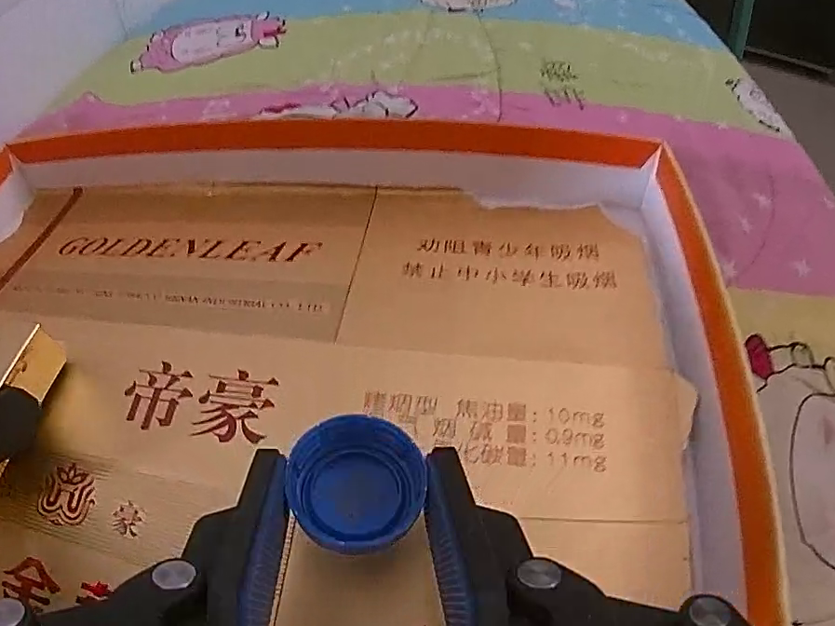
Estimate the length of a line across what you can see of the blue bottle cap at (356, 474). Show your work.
True size ≈ 3.0 cm
Edges: (356, 415), (356, 554)
Apparent size = 554 - 415 = 139 px
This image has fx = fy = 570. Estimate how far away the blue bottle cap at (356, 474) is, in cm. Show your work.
Distance = focal length * true size / apparent size = 570 * 3.0 / 139 = 12.3 cm
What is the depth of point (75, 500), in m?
0.146
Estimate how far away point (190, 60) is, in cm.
35.8
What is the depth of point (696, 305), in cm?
15.2
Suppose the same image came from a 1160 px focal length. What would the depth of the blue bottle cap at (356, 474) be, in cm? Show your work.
Distance = focal length * true size / apparent size = 1160 * 3.0 / 139 = 25.0 cm
